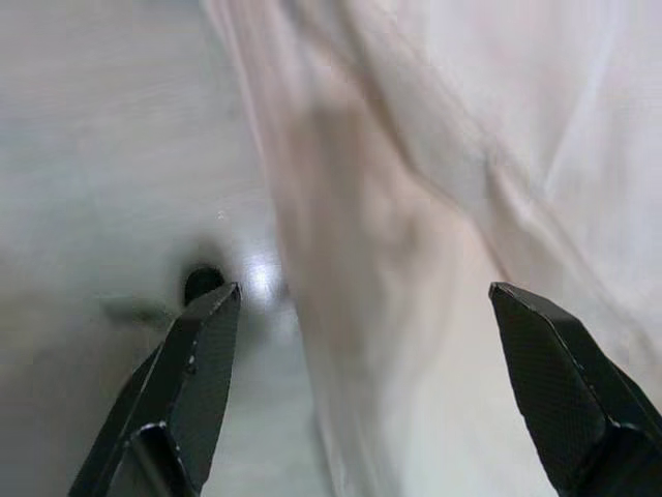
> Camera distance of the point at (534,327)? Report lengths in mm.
about 91 millimeters
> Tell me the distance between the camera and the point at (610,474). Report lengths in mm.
about 70 millimeters
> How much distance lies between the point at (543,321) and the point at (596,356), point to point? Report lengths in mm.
about 12 millimeters
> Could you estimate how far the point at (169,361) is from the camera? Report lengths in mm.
about 73 millimeters
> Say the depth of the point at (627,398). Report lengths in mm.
about 70 millimeters
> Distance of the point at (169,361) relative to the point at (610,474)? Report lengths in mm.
about 77 millimeters
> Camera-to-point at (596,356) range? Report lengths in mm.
about 78 millimeters
